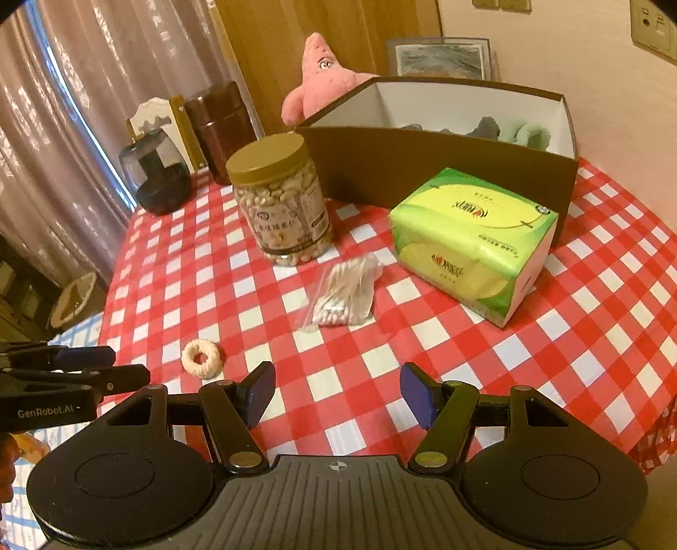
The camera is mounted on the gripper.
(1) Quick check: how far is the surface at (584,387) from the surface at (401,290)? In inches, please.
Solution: 8.1in or so.
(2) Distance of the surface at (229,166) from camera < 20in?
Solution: yes
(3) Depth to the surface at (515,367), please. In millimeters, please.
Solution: Maybe 238mm.
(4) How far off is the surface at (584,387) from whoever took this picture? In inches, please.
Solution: Roughly 8.0in.
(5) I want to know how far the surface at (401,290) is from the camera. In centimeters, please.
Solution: Approximately 31.9cm.
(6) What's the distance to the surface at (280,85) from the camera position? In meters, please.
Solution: Roughly 0.591m.
